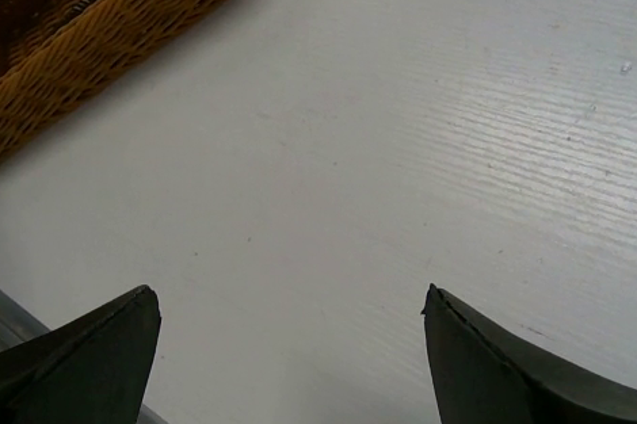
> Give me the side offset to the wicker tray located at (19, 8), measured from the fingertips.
That's 24 centimeters to the left.
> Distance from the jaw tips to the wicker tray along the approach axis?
33 centimeters along the approach axis.
